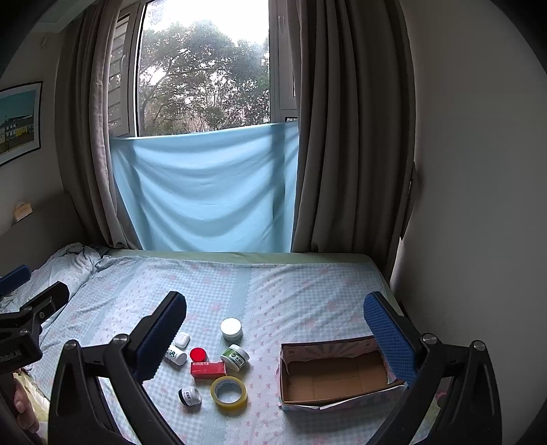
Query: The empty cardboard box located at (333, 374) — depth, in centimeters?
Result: 48.0cm
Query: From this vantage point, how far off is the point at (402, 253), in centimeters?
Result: 93.9cm
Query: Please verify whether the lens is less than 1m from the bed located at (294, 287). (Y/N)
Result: Y
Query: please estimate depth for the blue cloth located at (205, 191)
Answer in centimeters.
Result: 114.4cm
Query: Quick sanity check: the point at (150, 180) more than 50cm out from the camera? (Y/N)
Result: Y
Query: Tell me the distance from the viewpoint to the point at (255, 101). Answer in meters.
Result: 0.951m
